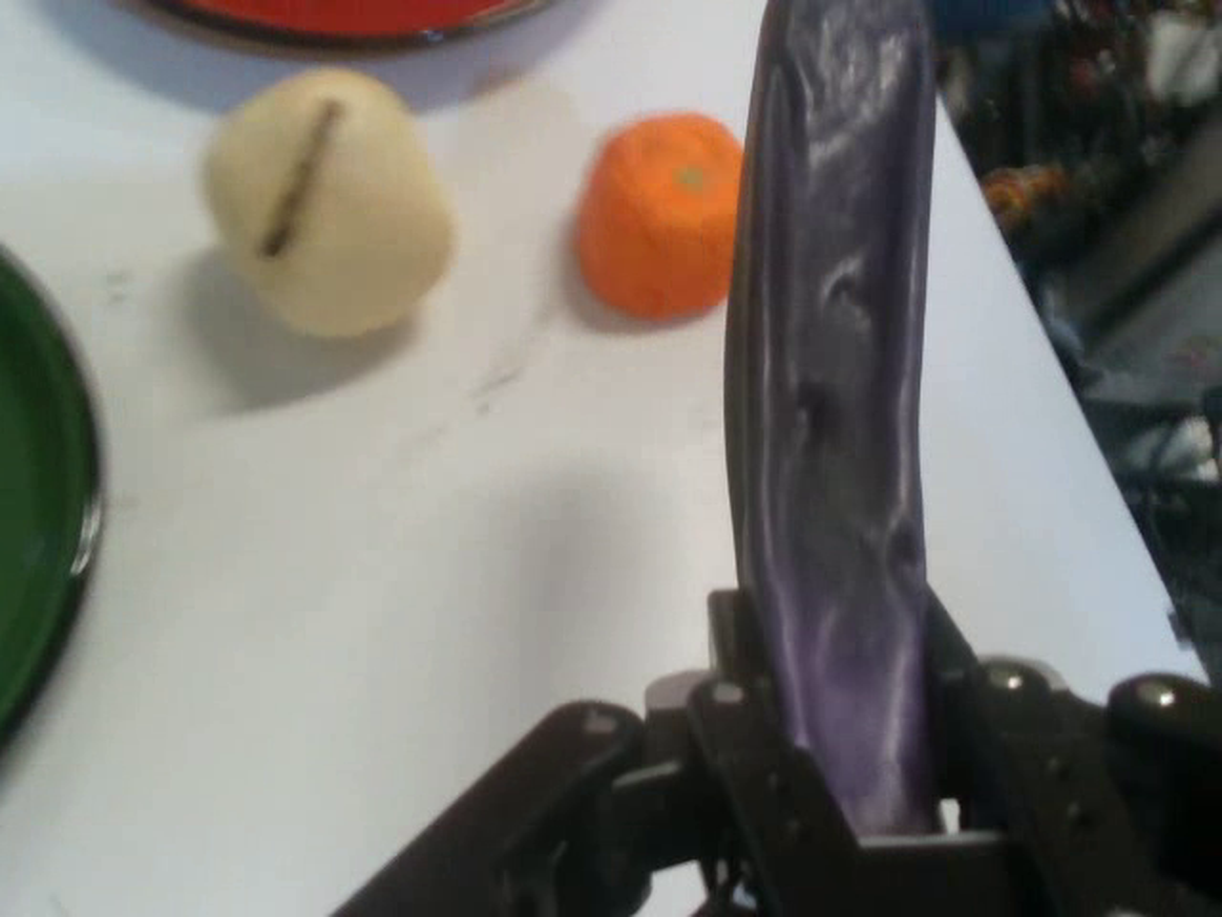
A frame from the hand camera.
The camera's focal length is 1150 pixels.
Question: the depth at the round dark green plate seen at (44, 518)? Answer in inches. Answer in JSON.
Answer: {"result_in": 13}

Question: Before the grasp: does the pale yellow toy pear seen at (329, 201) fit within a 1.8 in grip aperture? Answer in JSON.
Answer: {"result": false}

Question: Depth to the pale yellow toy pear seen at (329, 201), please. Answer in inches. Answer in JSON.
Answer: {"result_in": 12}

